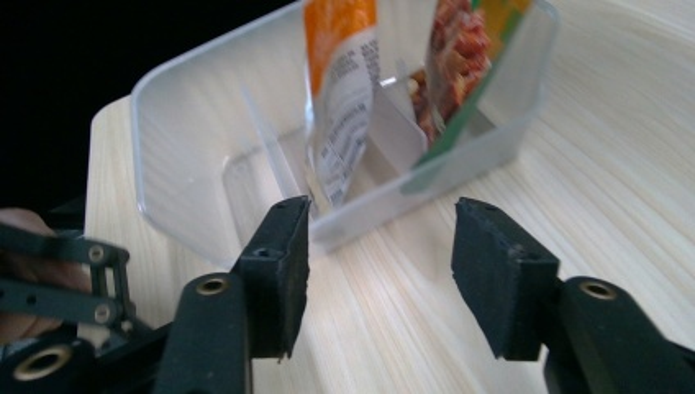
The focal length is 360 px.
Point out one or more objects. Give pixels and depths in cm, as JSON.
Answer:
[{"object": "orange-and-white packet", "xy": [341, 91], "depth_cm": 20.9}, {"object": "green packet", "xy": [458, 56], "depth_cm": 19.2}, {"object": "container wall", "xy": [189, 123], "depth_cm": 26.5}]

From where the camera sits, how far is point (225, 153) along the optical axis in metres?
0.300

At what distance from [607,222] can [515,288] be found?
0.187m

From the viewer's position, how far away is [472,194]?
243 mm

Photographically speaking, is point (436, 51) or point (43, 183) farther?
point (43, 183)

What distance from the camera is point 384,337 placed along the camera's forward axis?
0.671ft

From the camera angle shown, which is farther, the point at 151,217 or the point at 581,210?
the point at 581,210

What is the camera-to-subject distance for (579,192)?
227 mm

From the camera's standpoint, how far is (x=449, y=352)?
19.3cm

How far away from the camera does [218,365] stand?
0.163 feet

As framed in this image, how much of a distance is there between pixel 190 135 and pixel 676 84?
1.172 ft

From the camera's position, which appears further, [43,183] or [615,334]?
[43,183]

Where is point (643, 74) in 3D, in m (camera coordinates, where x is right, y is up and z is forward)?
(0.224, 0.092, 0.267)

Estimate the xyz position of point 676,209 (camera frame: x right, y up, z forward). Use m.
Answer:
(0.194, -0.007, 0.208)

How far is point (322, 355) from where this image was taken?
0.677 ft

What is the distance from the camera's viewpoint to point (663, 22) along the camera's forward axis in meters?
0.292

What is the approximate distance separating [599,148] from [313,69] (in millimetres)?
198
